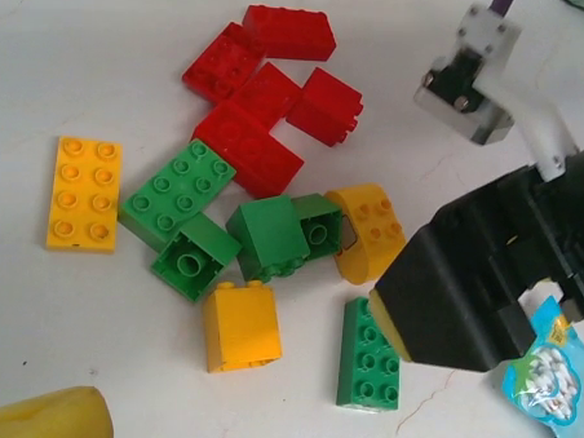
- narrower than 60 mm, the green brick @ (178, 191)?
- yes
- What distance separates the blue-white snack packet from the camera (millimetres)?
- The camera sees the blue-white snack packet at a depth of 367 mm.
- Quick question, how long is the green brick @ (178, 191) (millimetres)?
- From one end to the other, the green brick @ (178, 191) is roughly 64 mm.
